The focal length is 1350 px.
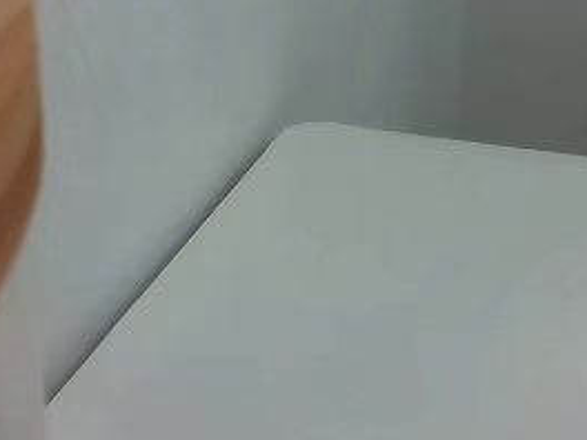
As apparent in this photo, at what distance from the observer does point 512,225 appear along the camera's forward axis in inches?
29.17

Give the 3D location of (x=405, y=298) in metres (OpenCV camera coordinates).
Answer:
(0.056, 0.039, 0.672)

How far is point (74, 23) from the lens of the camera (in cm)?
57.0

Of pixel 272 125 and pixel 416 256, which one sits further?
pixel 272 125

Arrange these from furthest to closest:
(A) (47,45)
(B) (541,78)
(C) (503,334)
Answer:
(B) (541,78) → (C) (503,334) → (A) (47,45)

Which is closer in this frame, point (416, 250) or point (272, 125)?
point (416, 250)

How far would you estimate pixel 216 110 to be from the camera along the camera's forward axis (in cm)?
73.9

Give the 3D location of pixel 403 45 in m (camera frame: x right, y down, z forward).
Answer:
(0.087, -0.139, 1.076)

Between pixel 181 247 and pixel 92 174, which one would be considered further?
pixel 181 247

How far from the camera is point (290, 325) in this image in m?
0.652

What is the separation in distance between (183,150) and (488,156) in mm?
209

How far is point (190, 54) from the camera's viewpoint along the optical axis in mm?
692

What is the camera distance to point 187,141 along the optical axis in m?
0.709

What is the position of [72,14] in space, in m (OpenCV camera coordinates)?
(-0.093, -0.087, 0.566)

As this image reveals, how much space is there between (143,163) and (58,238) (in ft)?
0.280

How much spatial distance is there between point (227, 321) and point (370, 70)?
1.285ft

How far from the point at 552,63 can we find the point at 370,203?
0.558m

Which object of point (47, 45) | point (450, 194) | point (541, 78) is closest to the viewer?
point (47, 45)

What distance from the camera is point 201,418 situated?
23.02 inches

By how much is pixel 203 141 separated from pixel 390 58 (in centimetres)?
35.3

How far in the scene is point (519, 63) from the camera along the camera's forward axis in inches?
50.39

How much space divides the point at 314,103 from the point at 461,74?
1.405ft

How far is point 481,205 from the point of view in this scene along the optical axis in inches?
30.04
